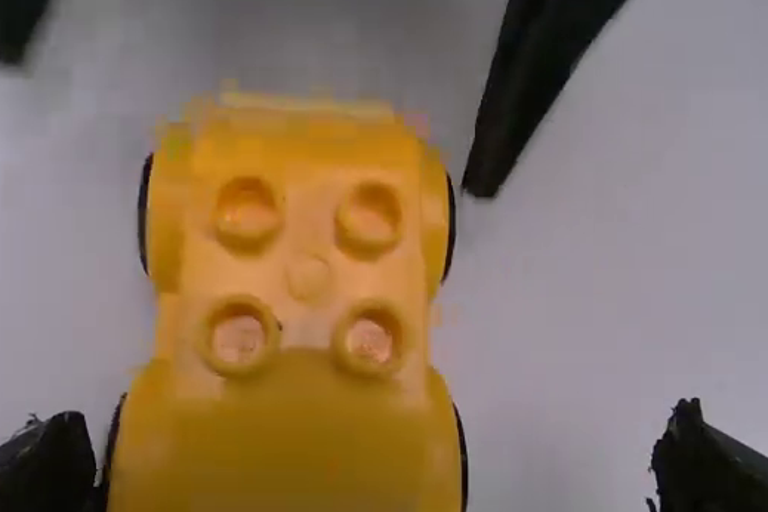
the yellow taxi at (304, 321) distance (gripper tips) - 1.1 inches
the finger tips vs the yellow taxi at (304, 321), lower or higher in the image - lower
